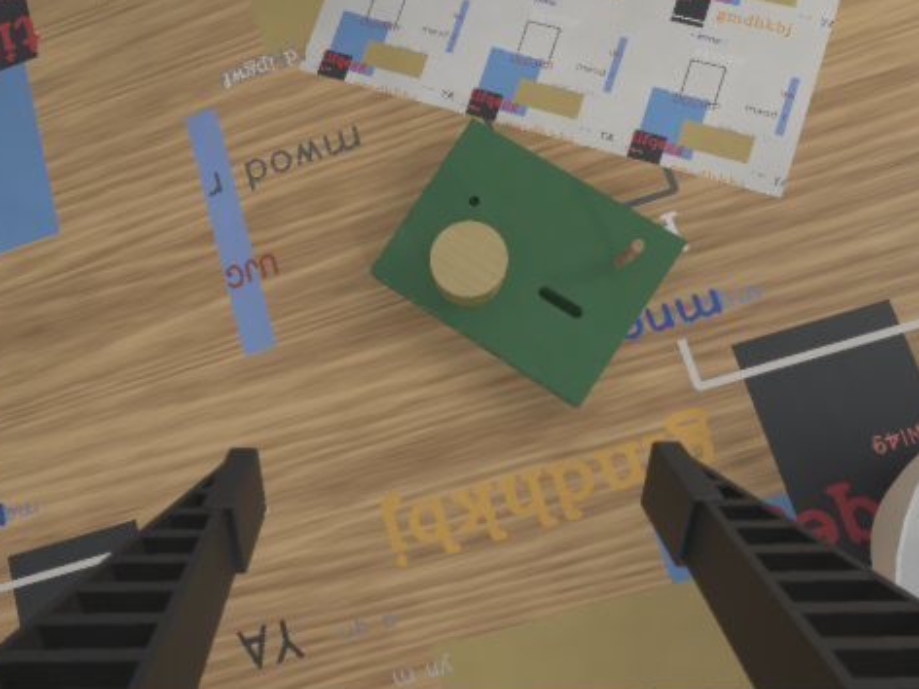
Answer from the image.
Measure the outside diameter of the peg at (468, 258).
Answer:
2.8cm.
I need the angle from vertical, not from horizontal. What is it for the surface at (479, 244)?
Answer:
90°.
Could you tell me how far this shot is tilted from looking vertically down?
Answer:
6°.
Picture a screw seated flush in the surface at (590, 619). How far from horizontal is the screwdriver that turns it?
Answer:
90°.
